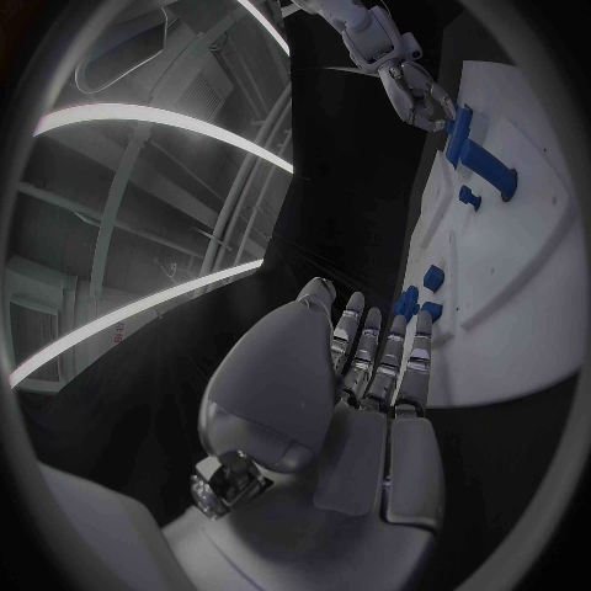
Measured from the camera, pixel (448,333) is 8.4 centimetres away.
